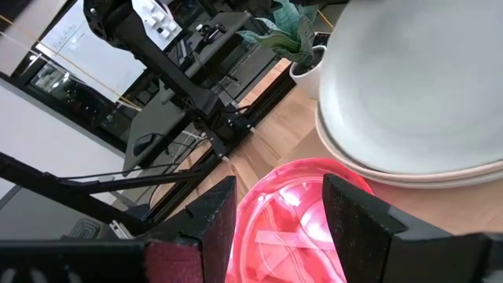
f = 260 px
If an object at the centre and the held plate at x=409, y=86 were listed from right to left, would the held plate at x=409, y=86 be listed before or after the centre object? before
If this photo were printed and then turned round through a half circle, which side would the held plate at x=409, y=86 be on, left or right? left
